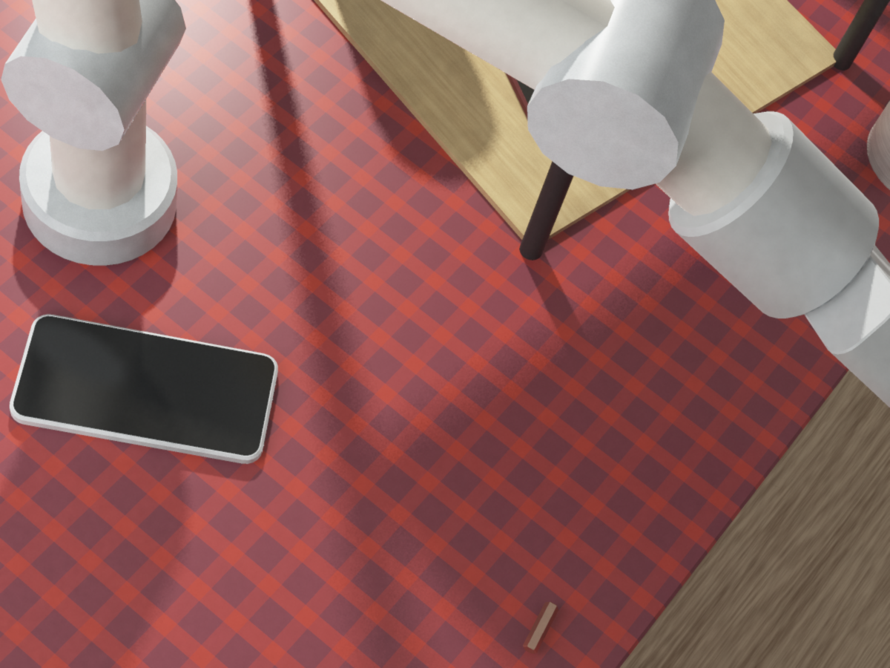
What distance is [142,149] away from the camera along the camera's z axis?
3.127ft

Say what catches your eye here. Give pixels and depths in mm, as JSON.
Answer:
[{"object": "phone", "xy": [144, 389], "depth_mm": 953}]

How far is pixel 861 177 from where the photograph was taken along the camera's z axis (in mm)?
1124

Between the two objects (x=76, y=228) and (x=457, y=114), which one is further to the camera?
(x=457, y=114)

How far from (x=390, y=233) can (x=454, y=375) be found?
0.104 metres

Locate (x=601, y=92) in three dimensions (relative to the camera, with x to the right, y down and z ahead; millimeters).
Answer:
(67, -103, 710)

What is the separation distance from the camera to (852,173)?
1.124 meters

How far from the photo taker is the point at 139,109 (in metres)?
0.895

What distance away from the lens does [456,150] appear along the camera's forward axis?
1073mm

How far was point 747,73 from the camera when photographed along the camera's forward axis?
3.755 ft

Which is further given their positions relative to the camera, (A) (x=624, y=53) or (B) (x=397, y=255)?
(B) (x=397, y=255)

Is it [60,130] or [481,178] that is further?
[481,178]

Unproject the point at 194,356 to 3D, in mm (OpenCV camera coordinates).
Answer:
(-145, 13, 968)

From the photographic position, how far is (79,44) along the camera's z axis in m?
0.844

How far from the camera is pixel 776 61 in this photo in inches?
45.44

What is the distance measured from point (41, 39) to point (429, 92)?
31.0 cm

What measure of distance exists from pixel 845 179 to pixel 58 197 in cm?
45.5

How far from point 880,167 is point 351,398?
40.3 cm
